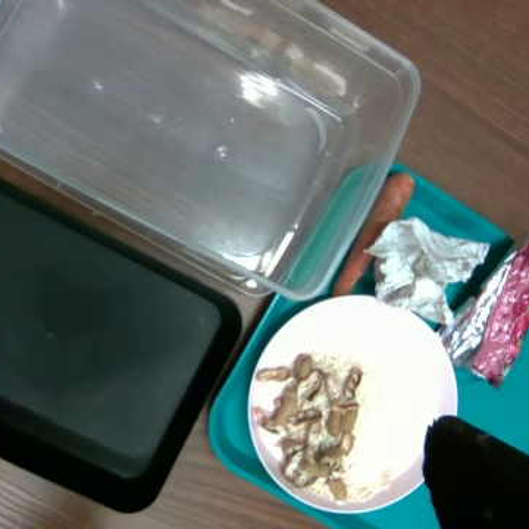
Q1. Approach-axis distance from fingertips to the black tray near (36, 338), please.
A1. In the pointing direction, the distance still to close between the jaws and the black tray near (36, 338) is 25.2 centimetres.

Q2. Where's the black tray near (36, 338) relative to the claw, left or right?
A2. Relative to my fingers, the black tray near (36, 338) is on my left.

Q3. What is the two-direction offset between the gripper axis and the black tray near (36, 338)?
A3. The alignment correction needed for the black tray near (36, 338) in the tool frame is 13.3 centimetres left and 15.3 centimetres down.

